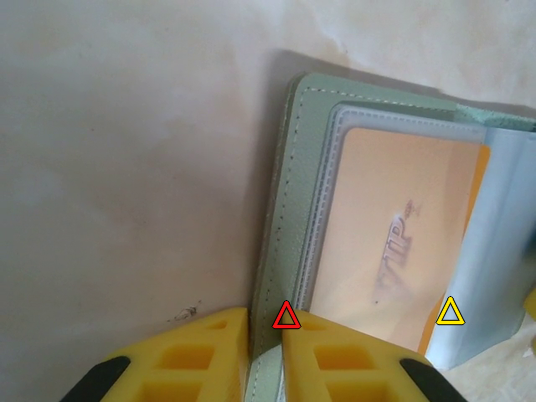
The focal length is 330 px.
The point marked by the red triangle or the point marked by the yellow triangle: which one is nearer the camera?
the point marked by the red triangle
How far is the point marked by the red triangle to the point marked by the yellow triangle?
roughly 8.6 centimetres
